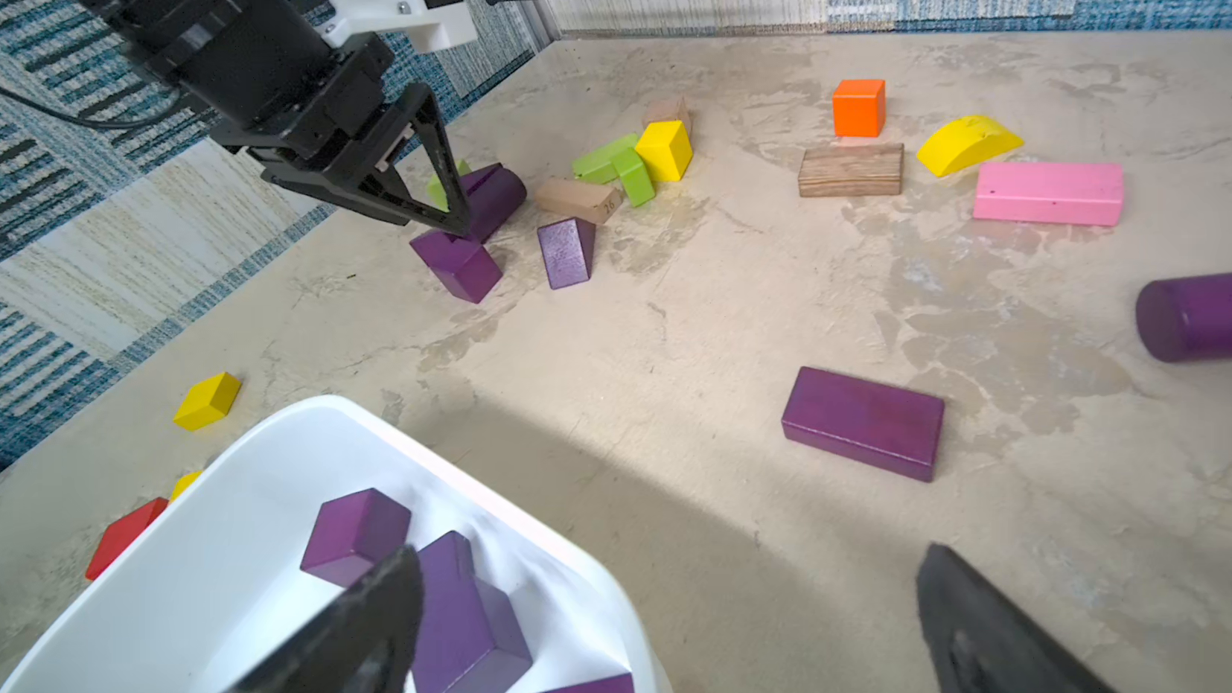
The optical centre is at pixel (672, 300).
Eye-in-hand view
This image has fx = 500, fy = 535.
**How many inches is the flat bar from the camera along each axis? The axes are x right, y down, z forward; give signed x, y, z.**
[3.0, 1.9, 8.0]

